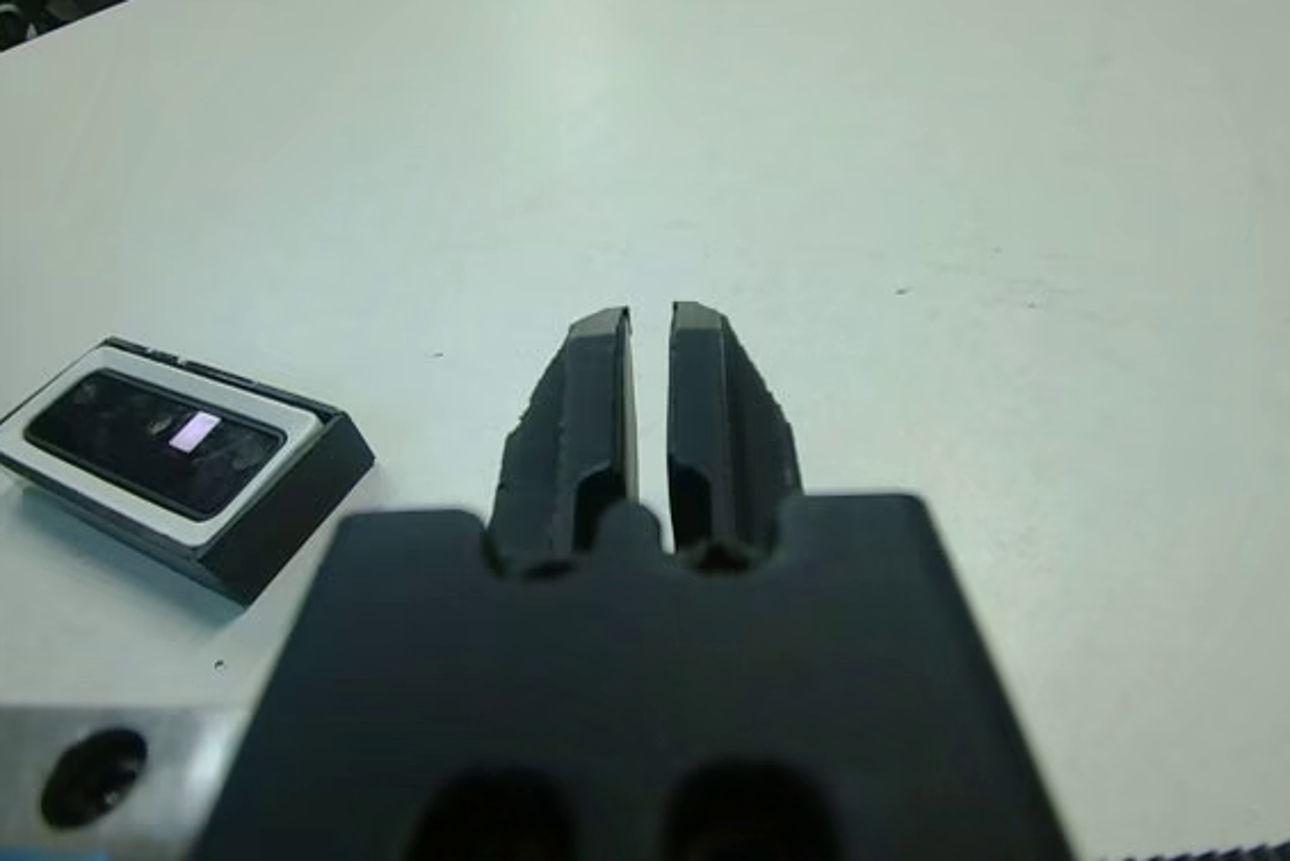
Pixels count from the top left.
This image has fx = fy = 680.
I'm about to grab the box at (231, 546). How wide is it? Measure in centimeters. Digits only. 5.2
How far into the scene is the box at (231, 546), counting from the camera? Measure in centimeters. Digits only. 16.0
